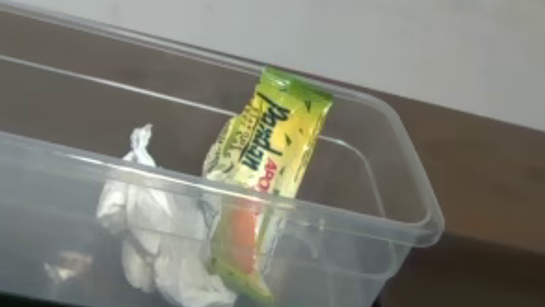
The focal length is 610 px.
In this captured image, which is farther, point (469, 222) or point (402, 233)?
point (469, 222)

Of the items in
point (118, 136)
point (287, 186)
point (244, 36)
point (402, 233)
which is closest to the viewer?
point (402, 233)

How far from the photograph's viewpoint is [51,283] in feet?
0.881

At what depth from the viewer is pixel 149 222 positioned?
0.249m

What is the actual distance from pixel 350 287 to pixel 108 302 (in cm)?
11.0

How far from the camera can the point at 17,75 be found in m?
0.349

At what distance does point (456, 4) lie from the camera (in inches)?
23.52

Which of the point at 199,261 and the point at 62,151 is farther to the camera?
the point at 199,261

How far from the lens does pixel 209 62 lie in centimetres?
34.6

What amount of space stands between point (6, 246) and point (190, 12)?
1.239 feet

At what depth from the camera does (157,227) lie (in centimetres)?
25.0

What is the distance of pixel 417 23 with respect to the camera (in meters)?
0.606

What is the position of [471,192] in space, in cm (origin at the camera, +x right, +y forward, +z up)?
(16.7, 52.0, -3.2)

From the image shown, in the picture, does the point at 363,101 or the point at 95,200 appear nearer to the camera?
the point at 95,200

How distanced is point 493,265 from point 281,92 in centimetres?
20.1

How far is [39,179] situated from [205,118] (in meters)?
0.147

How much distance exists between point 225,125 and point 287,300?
4.48 inches

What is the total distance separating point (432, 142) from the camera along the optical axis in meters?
0.576

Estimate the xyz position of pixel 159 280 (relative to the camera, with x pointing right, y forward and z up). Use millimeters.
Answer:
(-51, 267, -56)

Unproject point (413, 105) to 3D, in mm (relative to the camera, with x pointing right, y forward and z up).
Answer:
(146, 636, 51)

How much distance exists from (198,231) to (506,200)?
357mm

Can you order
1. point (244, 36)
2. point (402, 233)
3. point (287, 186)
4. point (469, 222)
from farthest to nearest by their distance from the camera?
1. point (244, 36)
2. point (469, 222)
3. point (287, 186)
4. point (402, 233)

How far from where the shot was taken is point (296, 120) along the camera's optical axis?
1.128 feet
